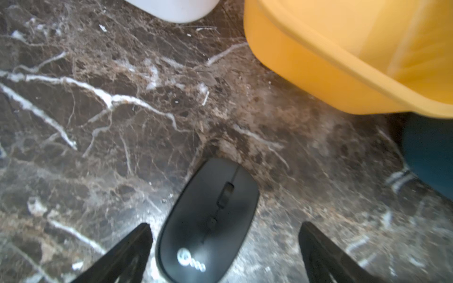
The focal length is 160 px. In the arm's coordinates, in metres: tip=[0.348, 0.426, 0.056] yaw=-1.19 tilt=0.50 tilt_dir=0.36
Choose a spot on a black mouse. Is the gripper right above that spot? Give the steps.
Black mouse: pixel (203, 232)
Going straight down, the gripper lands at: (225, 210)
Gap right in the picture ≈ -0.017 m
Gap up in the picture ≈ -0.017 m
Picture right, in the arm's axes = (cos(yaw), sin(yaw)) = (cos(-1.19), sin(-1.19)) = (0.372, -0.928)
Picture up, in the arm's axes = (-sin(yaw), cos(yaw)) = (0.928, 0.372)
Move = gap right × picture right + gap up × picture up = -0.017 × (0.372, -0.928) + (-0.017) × (0.928, 0.372) = (-0.022, 0.009) m
Goal = tip + move = (0.348, 0.426) + (-0.022, 0.009) = (0.326, 0.435) m
Length of the move = √((-0.022)² + 0.009²) = 0.024 m
Lined up (within 0.02 m)? 0.024 ≥ 0.02, so no
